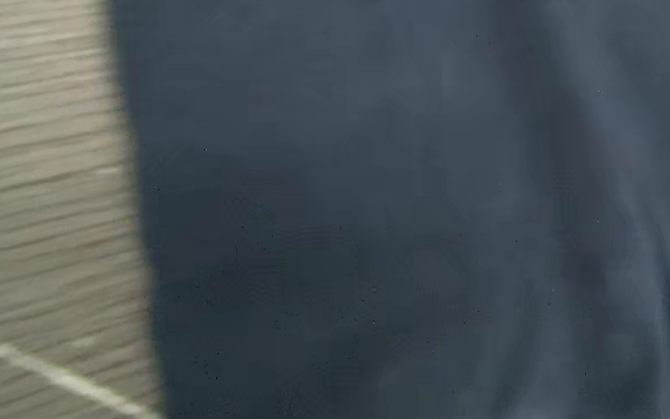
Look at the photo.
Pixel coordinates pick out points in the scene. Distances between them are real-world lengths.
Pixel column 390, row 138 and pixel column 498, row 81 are 3 cm apart.
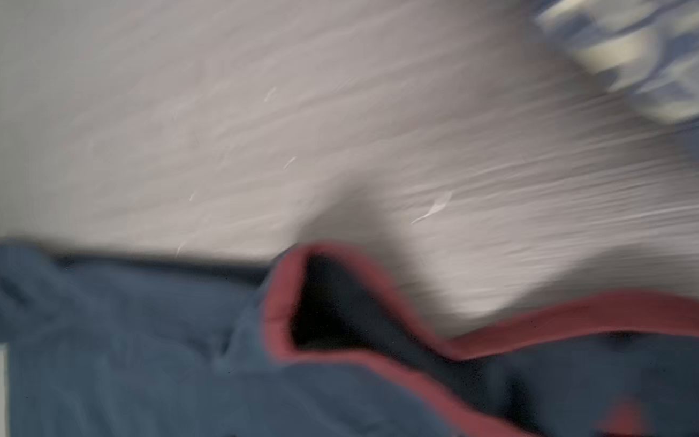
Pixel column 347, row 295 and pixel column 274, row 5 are 19 cm apart.
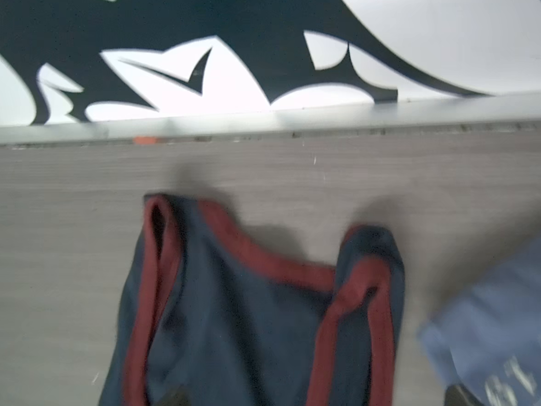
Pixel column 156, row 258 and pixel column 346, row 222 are 17 cm apart.
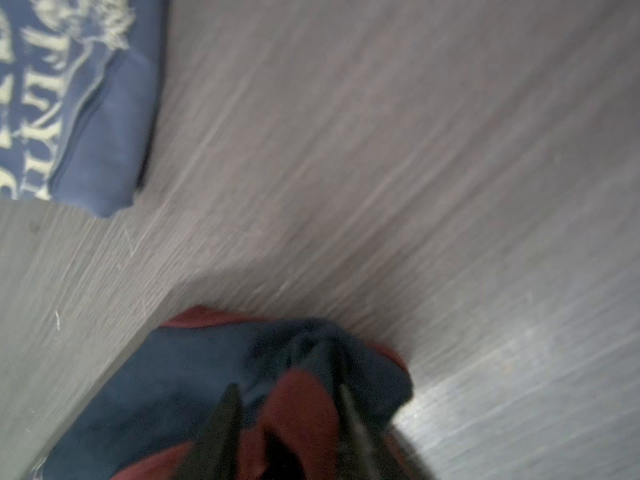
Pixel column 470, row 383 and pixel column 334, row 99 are 11 cm apart.
